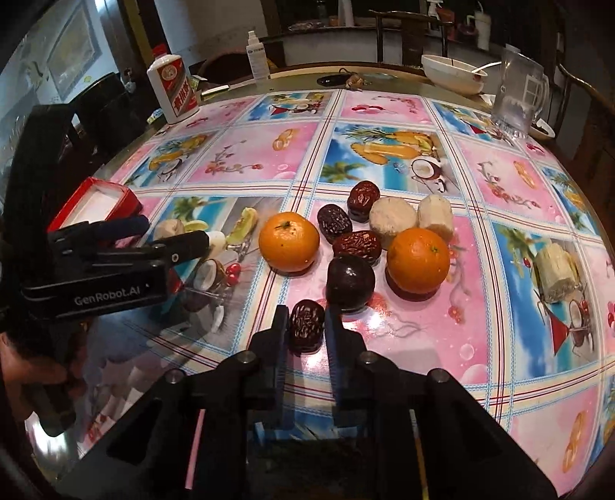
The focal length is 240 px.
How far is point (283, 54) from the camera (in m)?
1.09
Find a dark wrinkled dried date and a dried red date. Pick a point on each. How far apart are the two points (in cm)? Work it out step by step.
Dark wrinkled dried date: pixel (364, 244), depth ≈ 13.5 cm
Dried red date: pixel (308, 313), depth ≈ 11.8 cm
Difference in the image plane ≈ 4.9 cm
Depth difference = 13.5 - 11.8 = 1.7 cm
Straight-line distance = sqrt(difference in the image plane^2 + depth difference^2) = sqrt(4.9^2 + 1.7^2) = 5.2 cm
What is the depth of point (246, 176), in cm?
21.6
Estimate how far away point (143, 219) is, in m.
0.19
